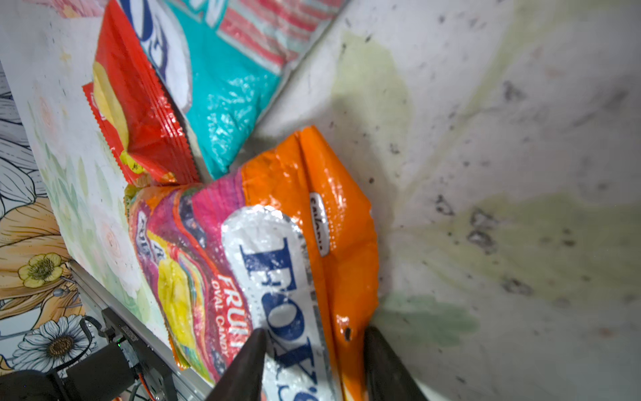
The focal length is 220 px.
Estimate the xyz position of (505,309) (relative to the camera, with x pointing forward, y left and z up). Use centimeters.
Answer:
(6.5, -5.6, -2.7)

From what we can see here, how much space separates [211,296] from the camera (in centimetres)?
9.2

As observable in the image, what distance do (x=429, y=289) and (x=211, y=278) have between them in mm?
81

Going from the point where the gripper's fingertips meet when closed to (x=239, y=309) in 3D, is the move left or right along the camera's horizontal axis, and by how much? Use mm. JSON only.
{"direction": "left", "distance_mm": 29}

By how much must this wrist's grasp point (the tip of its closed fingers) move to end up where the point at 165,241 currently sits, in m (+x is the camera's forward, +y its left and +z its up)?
(0.007, 0.068, 0.037)

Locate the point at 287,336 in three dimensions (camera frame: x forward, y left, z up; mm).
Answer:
(78, 9, -41)

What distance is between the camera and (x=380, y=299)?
87mm

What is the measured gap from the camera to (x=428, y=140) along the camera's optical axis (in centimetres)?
6.5

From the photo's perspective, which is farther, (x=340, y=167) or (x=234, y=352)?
(x=234, y=352)

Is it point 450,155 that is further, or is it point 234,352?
point 234,352

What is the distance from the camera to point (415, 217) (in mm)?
72

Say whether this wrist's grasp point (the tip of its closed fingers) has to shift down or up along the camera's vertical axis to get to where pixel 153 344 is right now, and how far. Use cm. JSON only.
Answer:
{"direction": "down", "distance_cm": 10.3}

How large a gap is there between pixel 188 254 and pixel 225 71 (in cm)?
6.7

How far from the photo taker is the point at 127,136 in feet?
0.395

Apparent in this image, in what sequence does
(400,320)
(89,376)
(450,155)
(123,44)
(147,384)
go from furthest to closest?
(147,384) > (89,376) > (123,44) > (400,320) > (450,155)

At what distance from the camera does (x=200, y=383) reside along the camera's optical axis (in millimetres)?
231

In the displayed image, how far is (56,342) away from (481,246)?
740 mm

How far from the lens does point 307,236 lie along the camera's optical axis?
0.069 meters

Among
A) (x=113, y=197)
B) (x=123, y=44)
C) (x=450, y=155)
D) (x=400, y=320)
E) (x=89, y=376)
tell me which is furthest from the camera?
(x=89, y=376)

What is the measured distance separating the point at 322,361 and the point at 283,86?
8.9cm

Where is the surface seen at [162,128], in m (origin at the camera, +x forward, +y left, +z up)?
(0.117, 0.080, 0.039)

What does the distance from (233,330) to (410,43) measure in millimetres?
110

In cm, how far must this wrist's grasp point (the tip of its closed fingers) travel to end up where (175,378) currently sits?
27.8

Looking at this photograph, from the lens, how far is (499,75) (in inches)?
2.11

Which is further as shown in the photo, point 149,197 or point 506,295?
point 149,197

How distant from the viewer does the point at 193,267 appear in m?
0.095
